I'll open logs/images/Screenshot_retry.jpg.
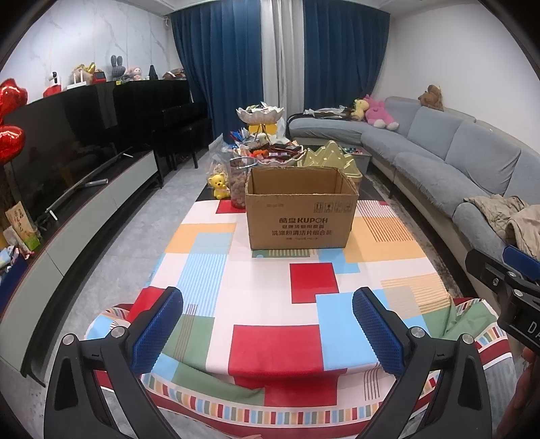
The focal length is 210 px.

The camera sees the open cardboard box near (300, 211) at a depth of 41.9 cm.
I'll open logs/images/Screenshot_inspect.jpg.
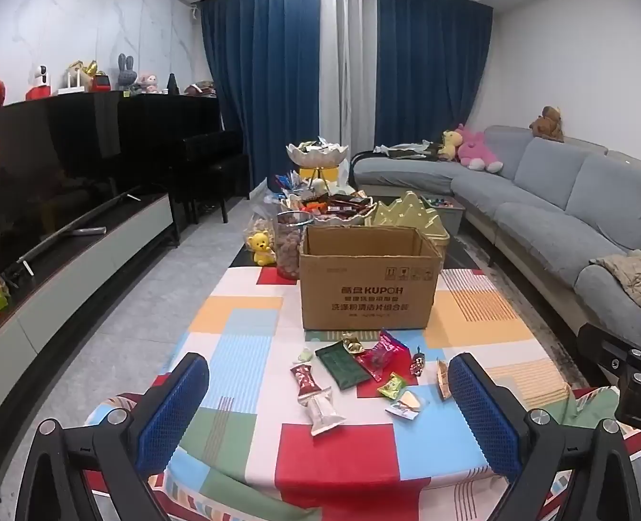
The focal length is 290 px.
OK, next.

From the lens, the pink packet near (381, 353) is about 43.1 cm away.
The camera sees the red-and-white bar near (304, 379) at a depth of 40.4 cm.
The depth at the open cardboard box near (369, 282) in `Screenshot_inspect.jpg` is 46.8 cm.
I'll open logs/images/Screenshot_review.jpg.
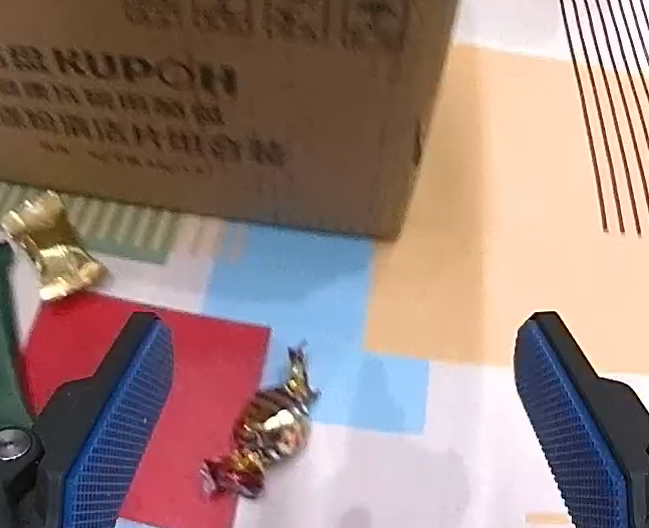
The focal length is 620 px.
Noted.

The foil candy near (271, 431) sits 20.2 cm from the camera.
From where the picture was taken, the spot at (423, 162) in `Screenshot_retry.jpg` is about 100.5 cm away.
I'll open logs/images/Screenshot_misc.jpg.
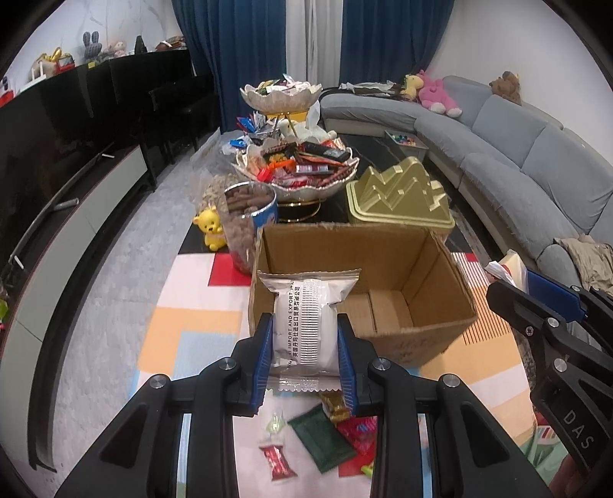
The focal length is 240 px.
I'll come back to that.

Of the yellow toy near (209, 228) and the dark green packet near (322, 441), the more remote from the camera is the yellow toy.
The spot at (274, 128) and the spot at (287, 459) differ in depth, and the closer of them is the spot at (287, 459).
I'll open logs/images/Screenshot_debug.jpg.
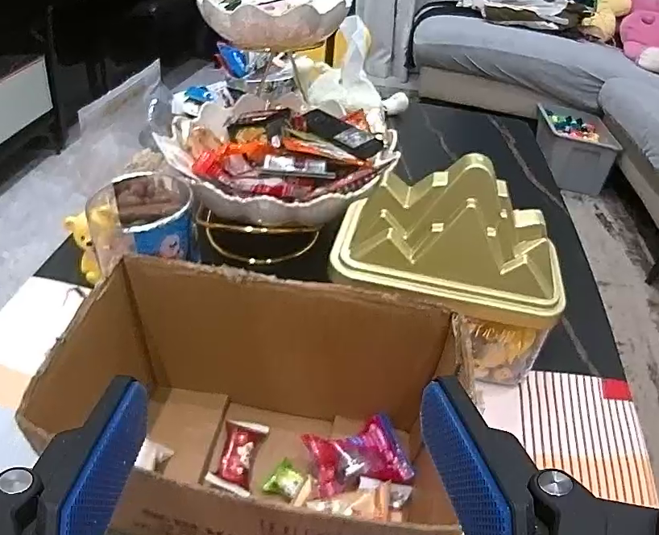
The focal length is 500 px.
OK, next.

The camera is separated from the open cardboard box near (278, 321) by 33.3 cm.
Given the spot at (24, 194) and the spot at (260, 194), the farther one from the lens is the spot at (24, 194).
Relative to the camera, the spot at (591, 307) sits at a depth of 54.9 cm.
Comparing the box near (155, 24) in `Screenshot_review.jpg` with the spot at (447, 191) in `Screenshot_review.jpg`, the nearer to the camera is the box near (155, 24) in `Screenshot_review.jpg`.
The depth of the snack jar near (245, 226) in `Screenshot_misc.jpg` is 33.9 cm.
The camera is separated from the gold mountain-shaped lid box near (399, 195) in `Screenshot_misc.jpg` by 36.4 cm.
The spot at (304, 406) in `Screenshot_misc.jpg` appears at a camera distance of 27.6 cm.
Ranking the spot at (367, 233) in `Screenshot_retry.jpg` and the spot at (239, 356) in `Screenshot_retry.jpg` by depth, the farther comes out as the spot at (367, 233) in `Screenshot_retry.jpg`.
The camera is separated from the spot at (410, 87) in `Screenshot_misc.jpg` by 173.0 cm.
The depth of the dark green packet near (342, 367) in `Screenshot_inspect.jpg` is 43.6 cm.
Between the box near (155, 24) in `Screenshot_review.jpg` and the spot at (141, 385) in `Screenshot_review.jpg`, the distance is 11.1 cm.
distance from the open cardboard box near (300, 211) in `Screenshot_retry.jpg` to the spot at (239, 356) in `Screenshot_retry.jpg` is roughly 29.6 cm
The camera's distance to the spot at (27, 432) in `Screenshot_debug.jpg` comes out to 21.3 cm.
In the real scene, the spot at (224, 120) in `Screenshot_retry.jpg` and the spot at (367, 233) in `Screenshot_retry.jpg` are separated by 264.7 cm, point to point.
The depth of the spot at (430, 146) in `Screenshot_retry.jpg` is 140.2 cm.
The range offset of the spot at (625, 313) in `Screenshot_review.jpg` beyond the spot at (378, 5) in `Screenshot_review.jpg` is 9.5 cm.
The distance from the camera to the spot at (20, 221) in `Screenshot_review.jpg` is 25.3 cm.
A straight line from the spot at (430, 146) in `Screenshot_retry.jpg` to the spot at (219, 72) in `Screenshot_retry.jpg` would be 262.7 cm long.
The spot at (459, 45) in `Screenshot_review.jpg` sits 33.0 cm from the camera.
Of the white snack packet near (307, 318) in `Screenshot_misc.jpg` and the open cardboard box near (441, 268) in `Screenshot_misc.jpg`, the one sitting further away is the open cardboard box.
